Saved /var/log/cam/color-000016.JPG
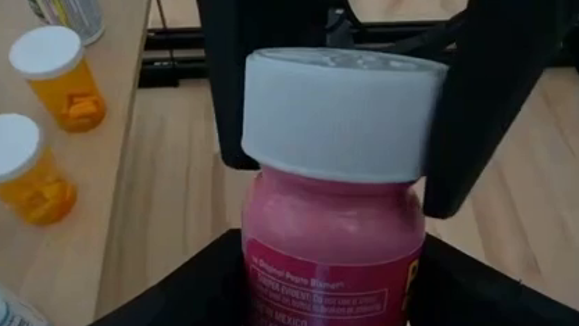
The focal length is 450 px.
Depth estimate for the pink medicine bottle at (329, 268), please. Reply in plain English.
The depth is 79 millimetres.
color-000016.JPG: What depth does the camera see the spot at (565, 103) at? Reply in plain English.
Maybe 565 millimetres.
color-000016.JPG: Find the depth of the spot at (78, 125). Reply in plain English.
It's 332 millimetres away.
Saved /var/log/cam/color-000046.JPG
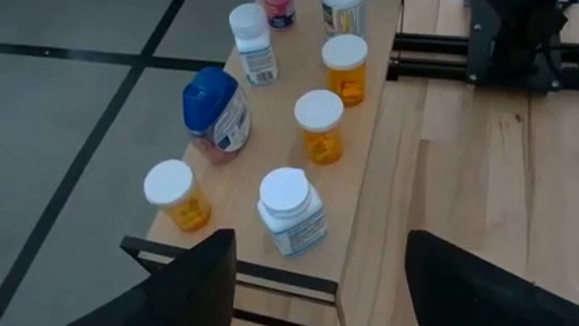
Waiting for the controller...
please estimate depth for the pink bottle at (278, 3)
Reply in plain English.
Around 543 millimetres.
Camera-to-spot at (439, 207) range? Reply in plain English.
That's 571 millimetres.
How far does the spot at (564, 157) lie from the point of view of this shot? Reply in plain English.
I'd estimate 583 millimetres.
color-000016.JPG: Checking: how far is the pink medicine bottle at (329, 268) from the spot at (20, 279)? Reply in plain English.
The distance is about 264 millimetres.
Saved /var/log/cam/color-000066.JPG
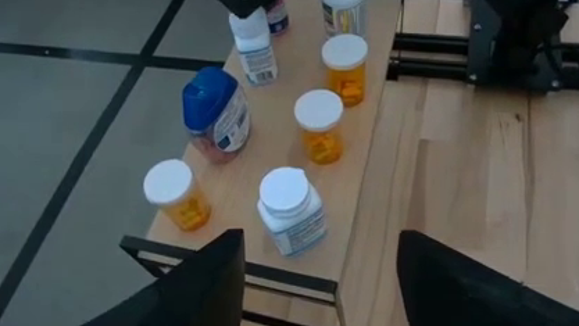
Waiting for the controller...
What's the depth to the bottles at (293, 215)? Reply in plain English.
That's 353 millimetres.
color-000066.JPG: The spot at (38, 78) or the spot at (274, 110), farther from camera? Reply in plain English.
The spot at (38, 78) is the farther one.
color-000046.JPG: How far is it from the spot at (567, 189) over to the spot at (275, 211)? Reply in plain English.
Estimated: 416 millimetres.
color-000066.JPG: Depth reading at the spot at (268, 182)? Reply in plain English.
Approximately 355 millimetres.
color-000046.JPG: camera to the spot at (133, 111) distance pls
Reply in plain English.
The spot at (133, 111) sits about 1958 millimetres away.
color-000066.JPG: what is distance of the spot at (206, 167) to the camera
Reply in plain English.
About 477 millimetres.
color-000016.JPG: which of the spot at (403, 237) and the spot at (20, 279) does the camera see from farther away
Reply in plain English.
Farther: the spot at (20, 279)
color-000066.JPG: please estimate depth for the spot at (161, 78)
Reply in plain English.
2045 millimetres or so.
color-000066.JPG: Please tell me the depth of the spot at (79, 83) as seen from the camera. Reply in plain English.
Approximately 2110 millimetres.
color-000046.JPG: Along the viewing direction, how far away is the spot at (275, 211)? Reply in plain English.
The spot at (275, 211) sits about 345 millimetres away.
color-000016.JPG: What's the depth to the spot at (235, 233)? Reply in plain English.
Maybe 101 millimetres.
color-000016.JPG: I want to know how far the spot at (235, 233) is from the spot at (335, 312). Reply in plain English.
Just about 31 millimetres.
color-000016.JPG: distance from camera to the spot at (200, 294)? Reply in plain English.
It's about 71 millimetres away.
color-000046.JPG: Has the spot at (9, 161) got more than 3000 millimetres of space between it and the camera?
Nope
